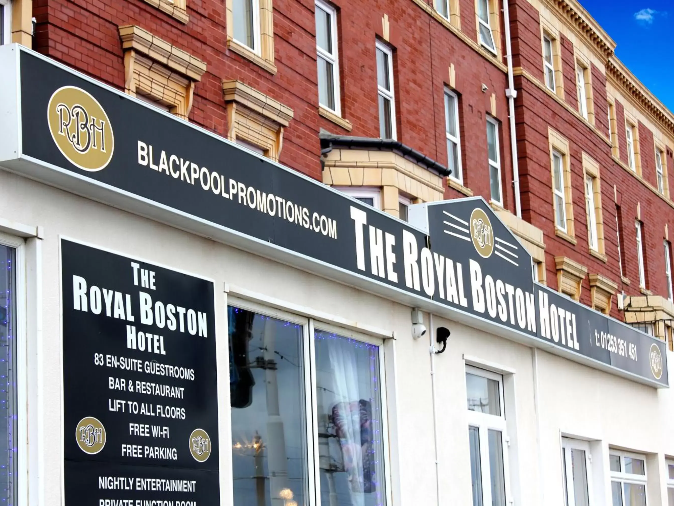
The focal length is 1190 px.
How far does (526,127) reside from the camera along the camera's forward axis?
2607 cm

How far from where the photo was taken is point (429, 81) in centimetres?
2219

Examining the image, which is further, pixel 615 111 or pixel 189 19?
pixel 615 111

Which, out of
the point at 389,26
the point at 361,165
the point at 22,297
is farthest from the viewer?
the point at 389,26

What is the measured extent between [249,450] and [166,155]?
338cm

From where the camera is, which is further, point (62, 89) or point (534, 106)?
point (534, 106)

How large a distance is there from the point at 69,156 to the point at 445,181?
12.9 meters

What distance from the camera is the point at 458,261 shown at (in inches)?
677

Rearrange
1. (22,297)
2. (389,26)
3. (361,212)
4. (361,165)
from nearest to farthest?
(22,297), (361,212), (361,165), (389,26)

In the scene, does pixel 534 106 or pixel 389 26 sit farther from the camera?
pixel 534 106

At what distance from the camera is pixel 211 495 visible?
11.6 m

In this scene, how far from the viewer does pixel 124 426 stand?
10505 mm

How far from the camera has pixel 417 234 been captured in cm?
1610

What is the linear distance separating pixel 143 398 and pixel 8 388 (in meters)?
1.44

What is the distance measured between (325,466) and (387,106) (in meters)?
8.51

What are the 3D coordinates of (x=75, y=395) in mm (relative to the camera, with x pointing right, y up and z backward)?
(-2199, -1200, -10054)

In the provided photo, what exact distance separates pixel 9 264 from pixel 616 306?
22.9m

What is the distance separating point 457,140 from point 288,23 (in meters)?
6.77

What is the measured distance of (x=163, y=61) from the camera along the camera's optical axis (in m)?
14.6

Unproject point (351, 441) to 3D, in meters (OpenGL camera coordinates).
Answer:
(0.18, -2.33, -14.76)

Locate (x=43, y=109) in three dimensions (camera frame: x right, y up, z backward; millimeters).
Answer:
(-2431, 1184, -9900)

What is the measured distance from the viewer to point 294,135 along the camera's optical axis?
56.0 feet

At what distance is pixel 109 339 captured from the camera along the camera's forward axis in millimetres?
10545
